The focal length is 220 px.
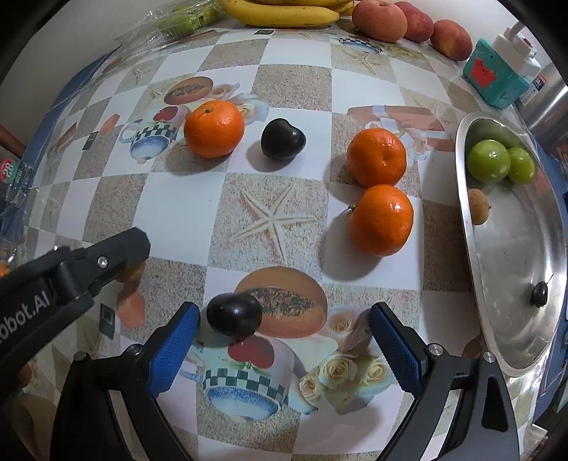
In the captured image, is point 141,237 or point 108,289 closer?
point 141,237

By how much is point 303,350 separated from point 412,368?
63 millimetres

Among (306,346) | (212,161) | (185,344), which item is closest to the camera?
(185,344)

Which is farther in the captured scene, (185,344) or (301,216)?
(301,216)

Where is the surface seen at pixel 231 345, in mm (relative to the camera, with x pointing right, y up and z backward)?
(-29, -57, -112)

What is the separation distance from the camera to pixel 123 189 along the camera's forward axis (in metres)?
0.136

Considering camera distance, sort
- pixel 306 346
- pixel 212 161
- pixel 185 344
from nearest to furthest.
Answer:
pixel 185 344 < pixel 306 346 < pixel 212 161

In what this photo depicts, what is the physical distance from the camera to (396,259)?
118 mm

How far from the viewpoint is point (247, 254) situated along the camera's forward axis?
0.122m

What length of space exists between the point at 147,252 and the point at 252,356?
0.270 feet

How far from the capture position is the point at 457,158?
95 mm

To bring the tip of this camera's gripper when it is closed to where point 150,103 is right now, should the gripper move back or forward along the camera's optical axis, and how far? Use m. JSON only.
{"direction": "forward", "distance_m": 0.025}

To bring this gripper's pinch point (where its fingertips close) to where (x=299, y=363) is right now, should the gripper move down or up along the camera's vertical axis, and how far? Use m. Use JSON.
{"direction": "down", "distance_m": 0.030}

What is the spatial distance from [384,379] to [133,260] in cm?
15.6

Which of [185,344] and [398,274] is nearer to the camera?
[185,344]

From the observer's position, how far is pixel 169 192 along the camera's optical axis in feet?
0.434

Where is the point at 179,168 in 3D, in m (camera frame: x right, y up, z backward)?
(-0.074, 0.054, -0.136)

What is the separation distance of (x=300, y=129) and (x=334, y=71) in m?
0.082

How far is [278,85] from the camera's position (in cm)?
14.5

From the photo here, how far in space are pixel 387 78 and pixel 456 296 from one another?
0.645 feet

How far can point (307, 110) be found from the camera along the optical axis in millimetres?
139

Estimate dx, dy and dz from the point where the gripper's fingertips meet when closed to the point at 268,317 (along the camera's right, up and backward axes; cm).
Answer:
(-0.9, -0.4, 1.4)

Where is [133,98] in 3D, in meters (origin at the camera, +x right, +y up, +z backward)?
(-0.167, 0.163, -0.159)

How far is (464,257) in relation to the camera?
11.5cm

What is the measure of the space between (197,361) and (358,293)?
0.103 m

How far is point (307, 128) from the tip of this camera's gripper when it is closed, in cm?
11.8

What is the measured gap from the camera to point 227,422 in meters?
0.101
